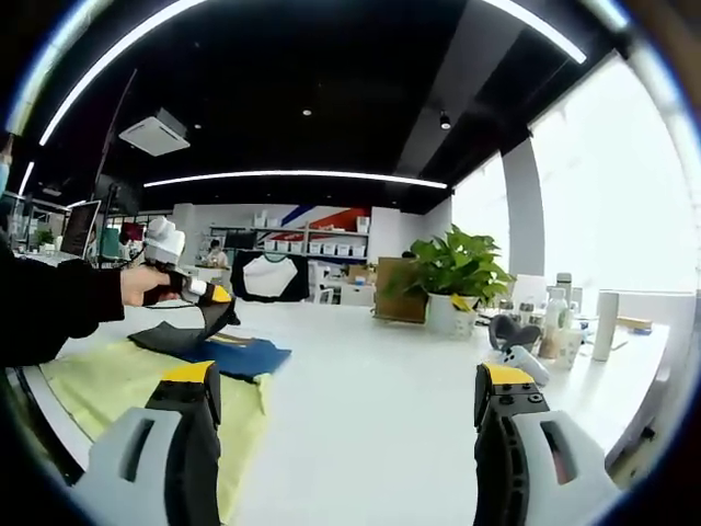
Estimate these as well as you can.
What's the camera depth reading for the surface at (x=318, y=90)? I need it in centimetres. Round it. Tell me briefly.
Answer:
About 208 cm from the camera.
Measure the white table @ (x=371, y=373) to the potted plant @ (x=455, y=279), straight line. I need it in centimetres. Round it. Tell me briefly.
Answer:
Close to 41 cm.
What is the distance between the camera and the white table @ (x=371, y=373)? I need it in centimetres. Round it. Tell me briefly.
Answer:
39 cm.
